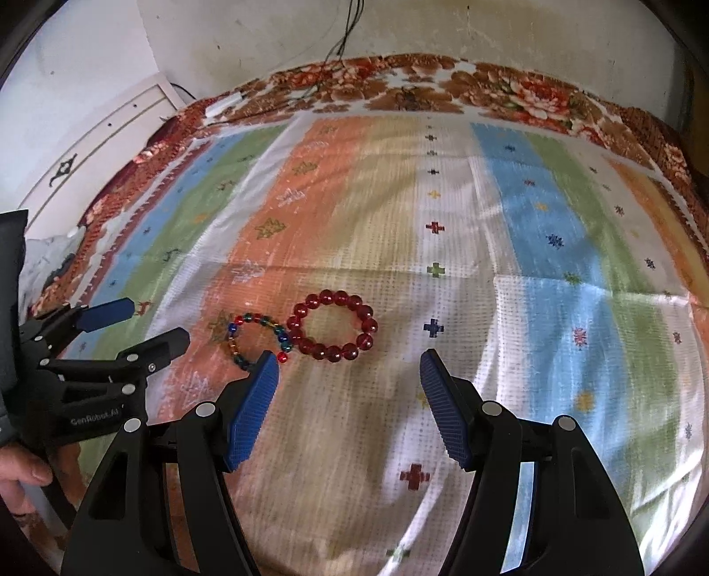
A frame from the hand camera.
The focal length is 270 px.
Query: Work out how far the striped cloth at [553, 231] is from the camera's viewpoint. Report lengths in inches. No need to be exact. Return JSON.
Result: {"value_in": 10}
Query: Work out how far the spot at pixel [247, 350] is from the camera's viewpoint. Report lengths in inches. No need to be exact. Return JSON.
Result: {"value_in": 9}
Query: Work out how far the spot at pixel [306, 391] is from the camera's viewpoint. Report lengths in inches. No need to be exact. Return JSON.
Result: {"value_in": 8}
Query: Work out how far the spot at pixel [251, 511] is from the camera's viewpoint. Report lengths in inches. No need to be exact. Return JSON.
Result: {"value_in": 6}
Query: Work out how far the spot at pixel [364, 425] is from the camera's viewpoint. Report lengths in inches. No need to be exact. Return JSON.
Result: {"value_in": 7}
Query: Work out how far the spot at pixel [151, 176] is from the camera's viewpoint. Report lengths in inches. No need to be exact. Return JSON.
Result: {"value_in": 21}
